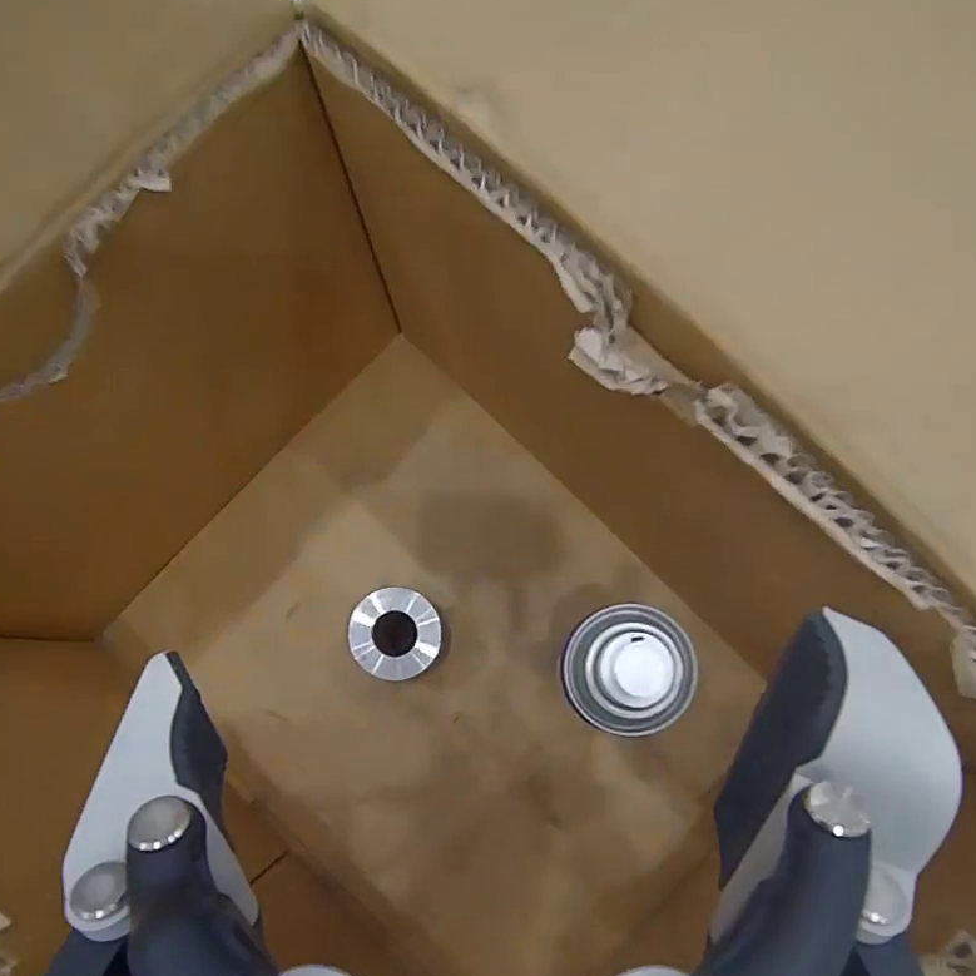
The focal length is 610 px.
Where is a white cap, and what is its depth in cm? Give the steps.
Position in the image: (638, 663)
Edges: (597, 669), (677, 669)
Apparent size = 677 - 597 = 80 px
True size ~ 3.6 cm
Distance from the camera = focal length * true size / apparent size = 610 * 3.6 / 80 = 27.4 cm
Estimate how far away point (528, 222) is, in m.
0.151
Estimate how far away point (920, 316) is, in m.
0.137
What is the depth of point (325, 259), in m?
0.231
